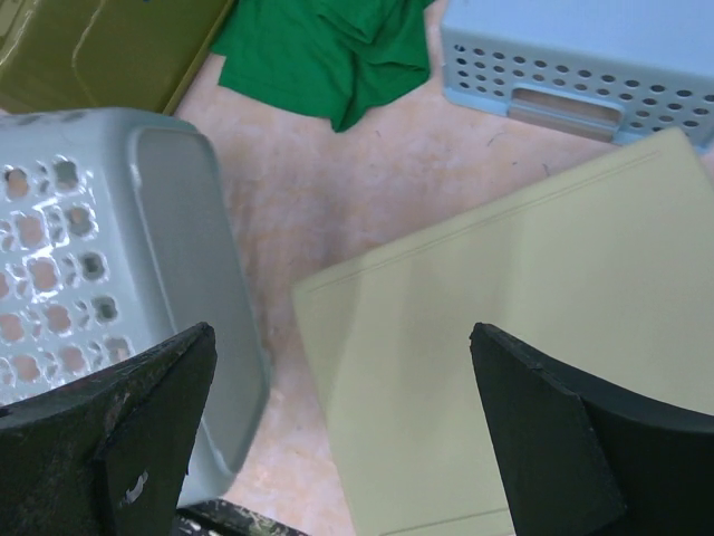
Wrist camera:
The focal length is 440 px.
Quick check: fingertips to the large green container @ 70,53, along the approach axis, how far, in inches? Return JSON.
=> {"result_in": 12.4}
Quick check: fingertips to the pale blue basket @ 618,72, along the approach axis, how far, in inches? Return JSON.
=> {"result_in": 7.4}
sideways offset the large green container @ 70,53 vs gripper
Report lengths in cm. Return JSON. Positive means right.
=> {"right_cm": -24.9}
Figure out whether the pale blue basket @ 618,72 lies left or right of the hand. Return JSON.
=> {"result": "right"}
